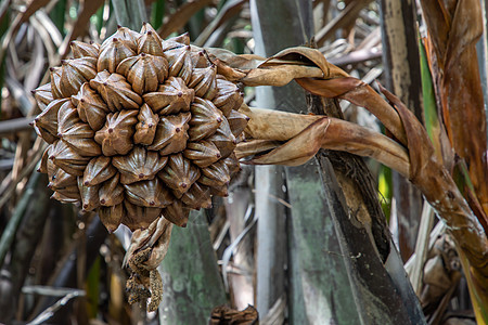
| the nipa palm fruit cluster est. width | 10.6 inches. |
